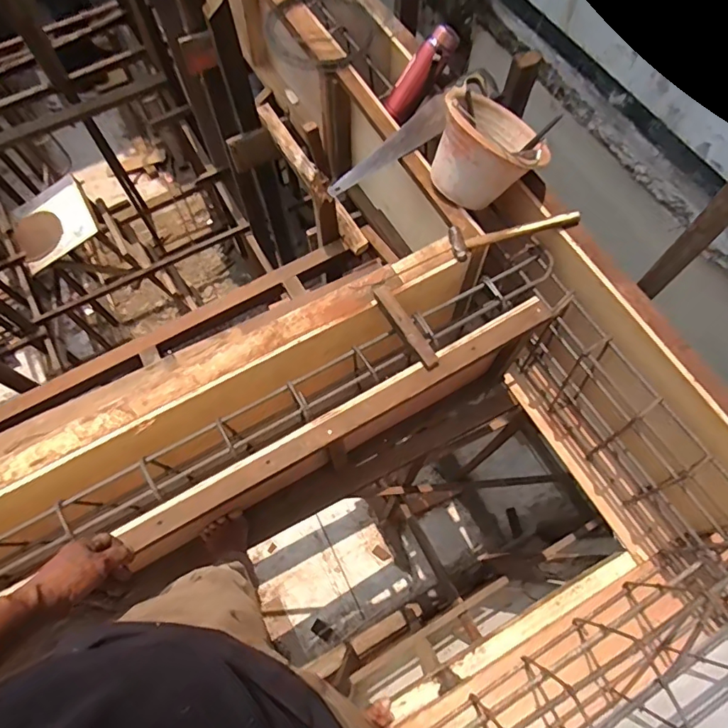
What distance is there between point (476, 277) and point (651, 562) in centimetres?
81.9

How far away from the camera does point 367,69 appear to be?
1.44m

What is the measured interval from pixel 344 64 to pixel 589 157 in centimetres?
132.5

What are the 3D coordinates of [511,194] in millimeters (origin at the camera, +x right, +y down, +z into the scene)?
(339, -392, 1157)

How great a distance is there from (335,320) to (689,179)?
154.2 cm

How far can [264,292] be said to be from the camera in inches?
62.32

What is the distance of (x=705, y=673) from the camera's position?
1026 mm

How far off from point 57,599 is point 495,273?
3.372 feet

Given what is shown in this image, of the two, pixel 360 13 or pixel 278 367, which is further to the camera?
pixel 360 13

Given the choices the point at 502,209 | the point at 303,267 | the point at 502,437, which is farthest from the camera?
the point at 502,437

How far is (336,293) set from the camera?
1066 millimetres

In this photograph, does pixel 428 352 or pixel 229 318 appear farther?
pixel 229 318

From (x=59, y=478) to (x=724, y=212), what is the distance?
1.46m

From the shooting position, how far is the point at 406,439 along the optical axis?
1357 millimetres

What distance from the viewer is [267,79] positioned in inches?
71.27

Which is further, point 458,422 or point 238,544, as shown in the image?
point 458,422

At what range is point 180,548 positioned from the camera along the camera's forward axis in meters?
1.21

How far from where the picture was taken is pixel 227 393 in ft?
3.46

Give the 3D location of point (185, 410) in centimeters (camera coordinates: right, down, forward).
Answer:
(-35.9, 9.3, 101.0)

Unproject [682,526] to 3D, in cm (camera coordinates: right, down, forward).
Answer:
(77.8, 39.7, 122.6)

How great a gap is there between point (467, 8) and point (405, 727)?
2808mm

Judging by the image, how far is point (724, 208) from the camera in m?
1.05

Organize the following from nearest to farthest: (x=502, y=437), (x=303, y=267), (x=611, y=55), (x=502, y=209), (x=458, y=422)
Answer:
1. (x=502, y=209)
2. (x=458, y=422)
3. (x=303, y=267)
4. (x=611, y=55)
5. (x=502, y=437)
